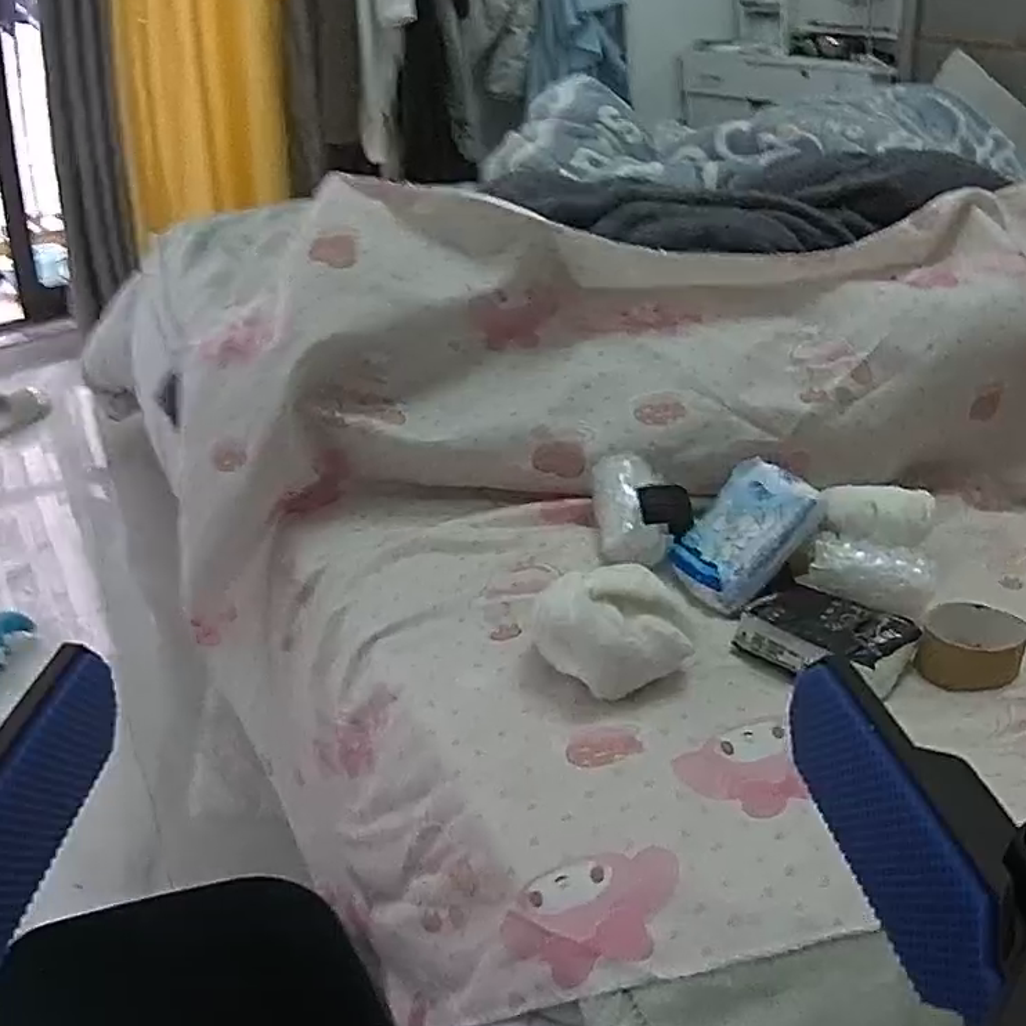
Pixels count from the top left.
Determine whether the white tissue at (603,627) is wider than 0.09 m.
no

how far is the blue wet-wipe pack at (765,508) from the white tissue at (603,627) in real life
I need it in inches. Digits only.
4.7

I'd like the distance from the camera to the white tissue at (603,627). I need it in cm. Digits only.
32.1

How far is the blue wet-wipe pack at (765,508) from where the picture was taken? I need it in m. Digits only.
0.388

